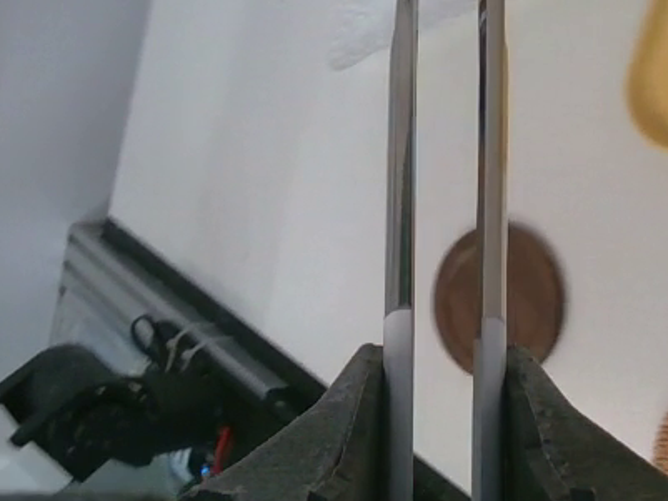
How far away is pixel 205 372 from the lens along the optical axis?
1.992 ft

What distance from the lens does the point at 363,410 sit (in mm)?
105

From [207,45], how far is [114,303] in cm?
27.2

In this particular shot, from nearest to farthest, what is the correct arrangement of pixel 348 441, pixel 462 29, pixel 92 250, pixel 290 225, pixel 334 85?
pixel 348 441, pixel 462 29, pixel 334 85, pixel 290 225, pixel 92 250

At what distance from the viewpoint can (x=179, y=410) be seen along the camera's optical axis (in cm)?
55.5

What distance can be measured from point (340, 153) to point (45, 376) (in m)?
0.251

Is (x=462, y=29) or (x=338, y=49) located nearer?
(x=462, y=29)

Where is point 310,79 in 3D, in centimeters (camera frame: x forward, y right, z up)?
(53.4, -1.5, 12.4)

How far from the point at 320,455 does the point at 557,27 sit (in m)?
0.347

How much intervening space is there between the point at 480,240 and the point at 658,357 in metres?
0.155

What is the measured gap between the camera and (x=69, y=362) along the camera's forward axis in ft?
1.736

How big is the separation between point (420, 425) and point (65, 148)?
0.517 metres

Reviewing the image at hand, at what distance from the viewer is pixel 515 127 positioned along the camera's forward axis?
15.63 inches

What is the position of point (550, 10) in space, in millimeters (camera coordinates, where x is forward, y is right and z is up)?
(382, 118, 131)

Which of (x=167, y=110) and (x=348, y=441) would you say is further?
(x=167, y=110)

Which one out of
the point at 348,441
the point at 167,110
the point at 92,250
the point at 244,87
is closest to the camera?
the point at 348,441

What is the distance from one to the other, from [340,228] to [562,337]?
188 millimetres

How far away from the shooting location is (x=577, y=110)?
0.368 meters

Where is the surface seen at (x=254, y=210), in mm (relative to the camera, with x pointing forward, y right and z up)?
(582, -60, 31)

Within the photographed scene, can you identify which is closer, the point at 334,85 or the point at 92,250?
the point at 334,85

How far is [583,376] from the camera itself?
0.361 metres

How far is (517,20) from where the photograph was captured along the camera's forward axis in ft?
1.305

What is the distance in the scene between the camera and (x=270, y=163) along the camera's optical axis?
0.568 metres
